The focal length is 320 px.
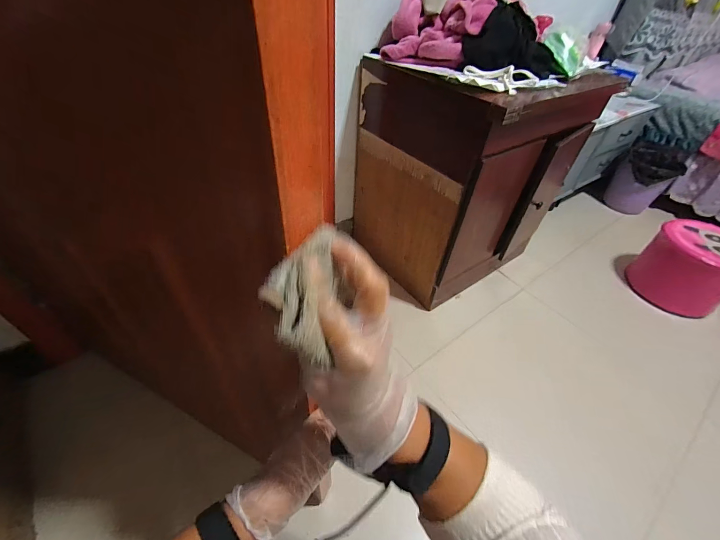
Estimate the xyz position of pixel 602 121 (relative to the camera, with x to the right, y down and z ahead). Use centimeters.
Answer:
(106.0, -64.8, 138.4)

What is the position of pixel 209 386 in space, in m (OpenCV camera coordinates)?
(-0.420, 0.324, 0.881)

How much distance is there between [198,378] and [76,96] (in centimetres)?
71.3

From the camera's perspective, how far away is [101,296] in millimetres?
836

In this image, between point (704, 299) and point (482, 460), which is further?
point (704, 299)

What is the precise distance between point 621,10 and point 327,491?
2.363m

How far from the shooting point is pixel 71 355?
815 mm

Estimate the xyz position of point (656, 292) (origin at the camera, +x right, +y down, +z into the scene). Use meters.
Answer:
(1.225, 0.094, 1.307)

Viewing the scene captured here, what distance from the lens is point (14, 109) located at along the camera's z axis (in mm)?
610

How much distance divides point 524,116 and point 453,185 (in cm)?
21.7

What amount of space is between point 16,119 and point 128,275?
15.59 inches

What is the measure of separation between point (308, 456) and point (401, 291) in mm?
923

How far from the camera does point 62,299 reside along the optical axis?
798 mm

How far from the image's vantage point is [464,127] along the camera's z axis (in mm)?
919

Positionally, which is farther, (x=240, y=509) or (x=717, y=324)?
(x=717, y=324)

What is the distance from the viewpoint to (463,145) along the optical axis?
951 mm

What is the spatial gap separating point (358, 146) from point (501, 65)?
0.492 metres

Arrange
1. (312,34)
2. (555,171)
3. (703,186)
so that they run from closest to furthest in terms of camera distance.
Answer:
(312,34) → (555,171) → (703,186)

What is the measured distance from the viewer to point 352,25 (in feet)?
2.927

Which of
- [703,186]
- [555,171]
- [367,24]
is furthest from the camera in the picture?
[703,186]

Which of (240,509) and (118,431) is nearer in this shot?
(240,509)

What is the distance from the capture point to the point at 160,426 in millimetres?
821

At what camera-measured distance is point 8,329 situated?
0.802 meters
